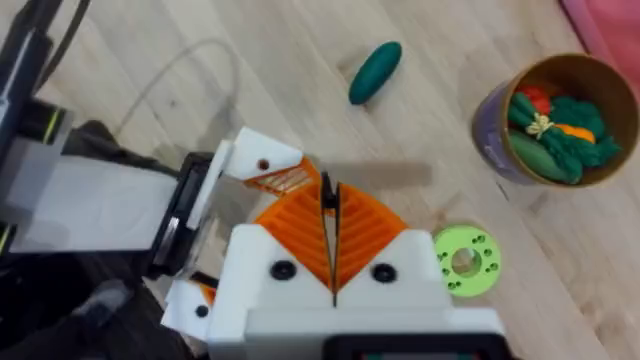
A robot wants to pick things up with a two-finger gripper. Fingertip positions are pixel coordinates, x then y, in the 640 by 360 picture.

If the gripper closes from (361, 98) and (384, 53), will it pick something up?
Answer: No

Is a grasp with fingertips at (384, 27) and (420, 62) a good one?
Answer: No

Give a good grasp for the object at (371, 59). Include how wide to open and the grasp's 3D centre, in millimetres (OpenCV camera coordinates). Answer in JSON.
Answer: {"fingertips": [[356, 60], [389, 89]], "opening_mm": 55, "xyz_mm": [61, -125, 459]}

